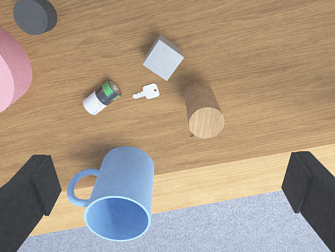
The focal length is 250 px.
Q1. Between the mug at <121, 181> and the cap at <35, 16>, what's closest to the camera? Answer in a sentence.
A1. The cap is nearer the lens.

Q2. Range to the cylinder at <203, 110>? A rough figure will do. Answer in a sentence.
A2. That's 0.28 metres.

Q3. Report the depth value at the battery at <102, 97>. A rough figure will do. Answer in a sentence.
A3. The camera is 0.34 metres from the battery at <102, 97>.

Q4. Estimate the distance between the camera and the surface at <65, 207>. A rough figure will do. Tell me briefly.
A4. Approximately 0.48 metres.

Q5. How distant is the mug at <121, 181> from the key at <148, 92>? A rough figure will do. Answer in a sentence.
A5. It comes to 0.13 metres.

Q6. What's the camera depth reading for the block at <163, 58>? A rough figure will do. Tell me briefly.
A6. Depth: 0.30 metres.

